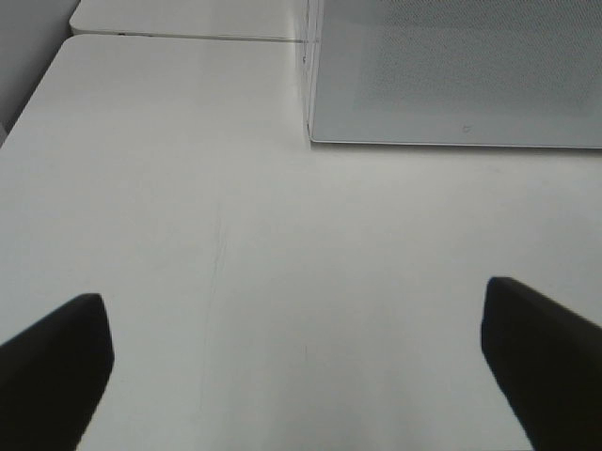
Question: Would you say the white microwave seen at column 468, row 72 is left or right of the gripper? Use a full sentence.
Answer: To center on the white microwave seen at column 468, row 72, the arm must translate right.

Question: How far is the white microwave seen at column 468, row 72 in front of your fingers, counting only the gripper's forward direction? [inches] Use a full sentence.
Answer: The white microwave seen at column 468, row 72 lies ahead of the gripper tips, along the gripper axis, by 14.6 in.

